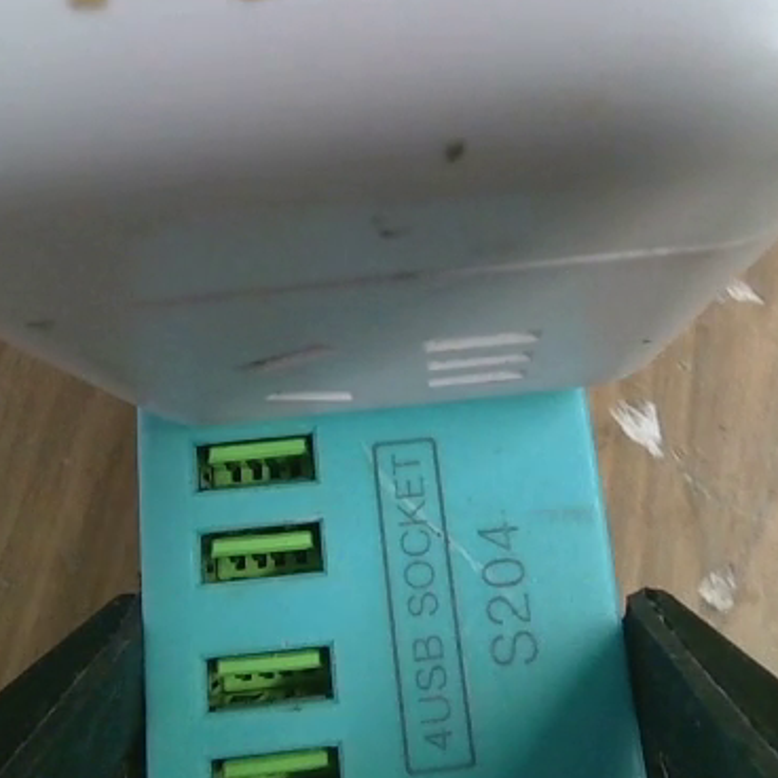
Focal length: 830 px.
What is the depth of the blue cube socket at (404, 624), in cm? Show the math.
True size: about 5.1 cm
Edges: (146, 632), (619, 618)
Size in pixels = sqrt((619 - 146)^2 + (632 - 618)^2) = 473 px
Depth = focal length * true size / size in pixels = 830 * 5.1 / 473 = 8.9 cm
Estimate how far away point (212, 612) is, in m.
0.09
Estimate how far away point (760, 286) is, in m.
0.12
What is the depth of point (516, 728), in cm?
8.7
